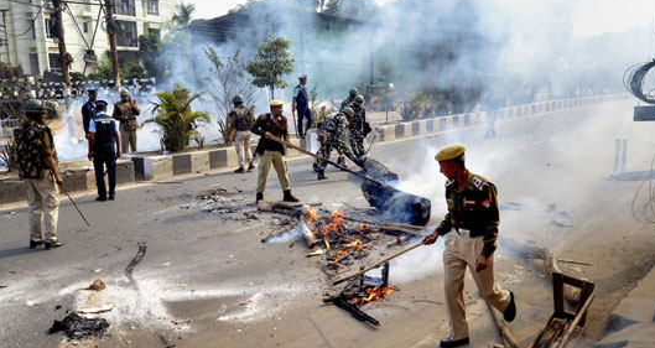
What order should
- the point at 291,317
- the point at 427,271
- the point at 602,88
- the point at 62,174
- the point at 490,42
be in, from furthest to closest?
the point at 602,88, the point at 490,42, the point at 62,174, the point at 427,271, the point at 291,317

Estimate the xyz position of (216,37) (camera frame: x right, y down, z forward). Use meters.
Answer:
(-6.97, -8.50, 31.72)

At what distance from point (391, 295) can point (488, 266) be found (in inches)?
49.2

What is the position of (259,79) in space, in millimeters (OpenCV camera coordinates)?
(-2284, -3142, 17019)

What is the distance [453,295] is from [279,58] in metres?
14.3

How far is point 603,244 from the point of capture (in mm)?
6136

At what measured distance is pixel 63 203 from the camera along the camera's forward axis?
26.1 ft

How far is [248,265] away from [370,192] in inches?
102

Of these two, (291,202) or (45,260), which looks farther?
(291,202)

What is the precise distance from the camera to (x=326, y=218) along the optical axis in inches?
254

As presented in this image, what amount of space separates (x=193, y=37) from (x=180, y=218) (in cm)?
2799

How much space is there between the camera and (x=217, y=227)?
6.65m

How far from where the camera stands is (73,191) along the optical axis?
29.3ft

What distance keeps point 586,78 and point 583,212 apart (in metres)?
36.2

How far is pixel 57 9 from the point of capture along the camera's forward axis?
54.4 ft

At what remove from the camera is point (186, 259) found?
5402 mm

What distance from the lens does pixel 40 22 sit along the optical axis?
40687 mm

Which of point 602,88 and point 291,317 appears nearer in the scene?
point 291,317

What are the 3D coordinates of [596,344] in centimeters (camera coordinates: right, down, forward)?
(185, 118, 358)

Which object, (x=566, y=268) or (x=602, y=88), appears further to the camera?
(x=602, y=88)

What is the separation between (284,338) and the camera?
3.72 metres

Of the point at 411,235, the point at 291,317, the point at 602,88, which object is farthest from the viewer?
the point at 602,88

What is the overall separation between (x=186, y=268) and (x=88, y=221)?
2596 mm
